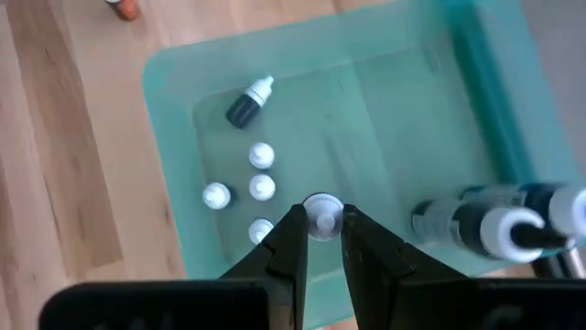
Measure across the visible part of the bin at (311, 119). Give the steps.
True size ≈ 33.4 cm
Opposite edges: (169, 193), (555, 113)
Size in pixels = √((555 − 169)² + (193 − 113)²) = 394 px
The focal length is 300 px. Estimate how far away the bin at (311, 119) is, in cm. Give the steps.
Distance from the camera = focal length × true size ÷ size in pixels = 300 × 33.4 ÷ 394 = 25.4 cm
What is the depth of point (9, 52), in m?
0.242
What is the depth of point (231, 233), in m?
0.237
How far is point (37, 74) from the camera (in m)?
0.242
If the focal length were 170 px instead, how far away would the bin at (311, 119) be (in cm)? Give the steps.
Distance from the camera = focal length × true size ÷ size in pixels = 170 × 33.4 ÷ 394 = 14.4 cm
